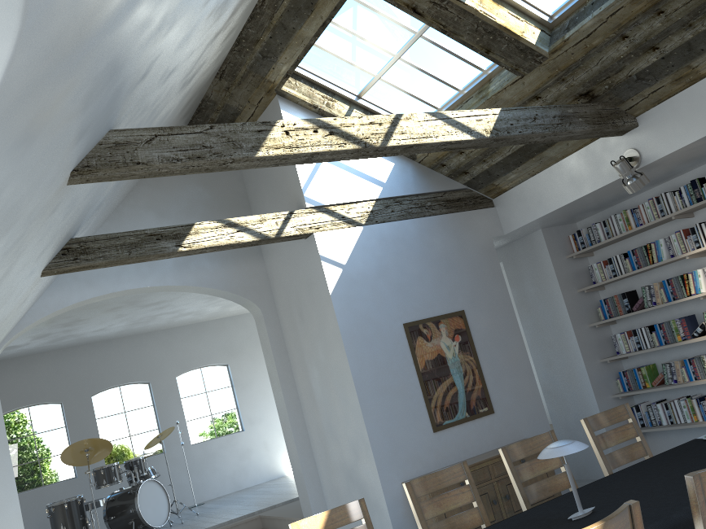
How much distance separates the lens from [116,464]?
30.2 ft

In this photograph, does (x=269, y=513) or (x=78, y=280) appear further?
(x=269, y=513)

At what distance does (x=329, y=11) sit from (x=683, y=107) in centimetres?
290

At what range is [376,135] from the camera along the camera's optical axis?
483 centimetres

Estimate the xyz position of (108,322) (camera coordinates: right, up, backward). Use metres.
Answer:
(-3.50, -0.83, -10.32)

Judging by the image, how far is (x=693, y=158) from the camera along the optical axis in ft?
20.9

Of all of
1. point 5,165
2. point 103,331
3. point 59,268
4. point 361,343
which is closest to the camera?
point 5,165

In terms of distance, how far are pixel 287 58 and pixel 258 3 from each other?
2.10ft

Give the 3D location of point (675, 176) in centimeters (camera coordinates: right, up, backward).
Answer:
(311, 85, -700)

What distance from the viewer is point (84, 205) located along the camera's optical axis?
5.12 meters

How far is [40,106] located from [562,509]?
9.98 feet

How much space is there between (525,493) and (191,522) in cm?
613

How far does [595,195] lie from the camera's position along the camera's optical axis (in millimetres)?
6872

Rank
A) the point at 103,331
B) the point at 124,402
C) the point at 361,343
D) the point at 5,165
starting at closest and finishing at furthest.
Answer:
the point at 5,165 < the point at 361,343 < the point at 103,331 < the point at 124,402

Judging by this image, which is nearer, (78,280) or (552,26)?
(552,26)

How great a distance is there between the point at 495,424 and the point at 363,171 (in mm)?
2786

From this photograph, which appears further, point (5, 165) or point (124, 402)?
point (124, 402)

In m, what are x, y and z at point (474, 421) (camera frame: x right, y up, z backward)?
(1.16, -1.51, -6.90)

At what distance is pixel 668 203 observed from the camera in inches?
275

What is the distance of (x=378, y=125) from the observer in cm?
486

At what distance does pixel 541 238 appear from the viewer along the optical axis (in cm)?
801

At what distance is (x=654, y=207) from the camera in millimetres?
7133

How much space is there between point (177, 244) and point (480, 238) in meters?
3.18
